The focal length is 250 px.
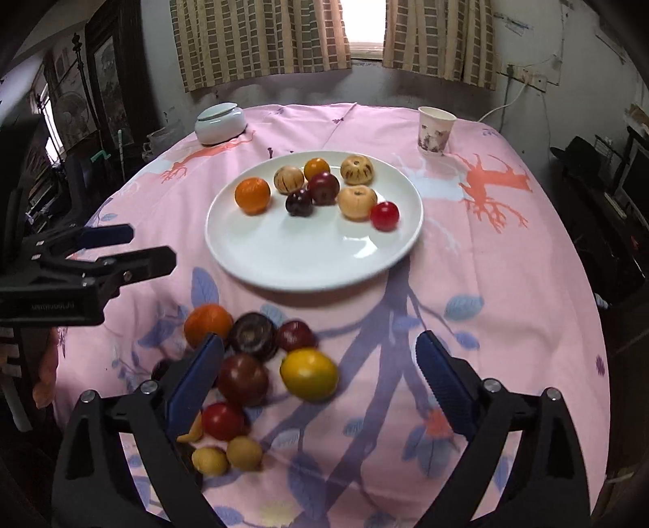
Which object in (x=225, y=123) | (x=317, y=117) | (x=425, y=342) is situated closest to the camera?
(x=425, y=342)

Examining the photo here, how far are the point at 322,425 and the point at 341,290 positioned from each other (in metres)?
0.122

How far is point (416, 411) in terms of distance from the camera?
15.4cm

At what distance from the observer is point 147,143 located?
1092 mm

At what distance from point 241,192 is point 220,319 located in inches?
6.57

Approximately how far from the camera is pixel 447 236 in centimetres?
26.4

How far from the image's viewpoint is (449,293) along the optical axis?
216mm

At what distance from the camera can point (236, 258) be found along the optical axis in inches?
10.15

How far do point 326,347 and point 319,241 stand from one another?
119 mm

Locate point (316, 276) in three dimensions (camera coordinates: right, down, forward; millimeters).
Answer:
(-4, 11, 242)

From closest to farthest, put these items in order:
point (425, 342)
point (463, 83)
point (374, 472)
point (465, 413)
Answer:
point (465, 413)
point (425, 342)
point (374, 472)
point (463, 83)

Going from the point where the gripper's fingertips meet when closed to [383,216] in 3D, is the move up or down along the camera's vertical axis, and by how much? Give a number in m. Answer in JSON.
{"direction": "up", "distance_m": 0.089}

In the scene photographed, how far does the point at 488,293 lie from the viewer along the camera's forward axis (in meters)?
0.207

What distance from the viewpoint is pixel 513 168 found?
1.132 ft

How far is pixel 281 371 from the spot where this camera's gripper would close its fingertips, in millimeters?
61

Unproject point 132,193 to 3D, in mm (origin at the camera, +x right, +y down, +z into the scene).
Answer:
(-422, -162, 423)

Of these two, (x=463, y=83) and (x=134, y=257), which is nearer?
(x=134, y=257)

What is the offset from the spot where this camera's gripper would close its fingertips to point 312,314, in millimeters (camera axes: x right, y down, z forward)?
(-9, 7, 93)

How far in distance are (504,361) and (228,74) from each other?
57.76 inches

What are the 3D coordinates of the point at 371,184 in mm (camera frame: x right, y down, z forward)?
(70, -113, 330)

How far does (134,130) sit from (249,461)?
187.7 centimetres

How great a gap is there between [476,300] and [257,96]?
135.3 cm

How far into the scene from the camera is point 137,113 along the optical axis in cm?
107.9

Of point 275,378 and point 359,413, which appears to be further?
point 275,378

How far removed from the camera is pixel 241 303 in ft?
0.763

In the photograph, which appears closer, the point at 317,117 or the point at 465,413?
the point at 465,413

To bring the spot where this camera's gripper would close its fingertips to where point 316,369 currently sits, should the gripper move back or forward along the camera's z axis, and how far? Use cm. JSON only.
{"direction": "forward", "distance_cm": 2.8}
